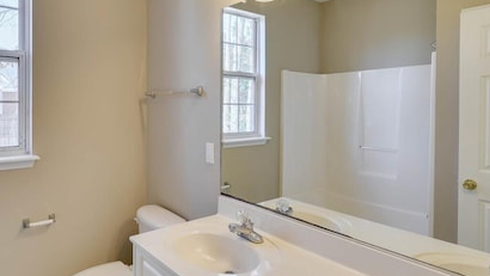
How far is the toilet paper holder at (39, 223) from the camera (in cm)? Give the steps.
Opposite edges: (21, 224), (56, 218)
Actual size ≈ 22.1 cm
Apparent size = √((56 - 21)² + (224 - 218)²) = 36 px
Focal length ≈ 320 px
Depth = focal length × actual size / apparent size = 320 × 22.1 / 36 = 196.4 cm
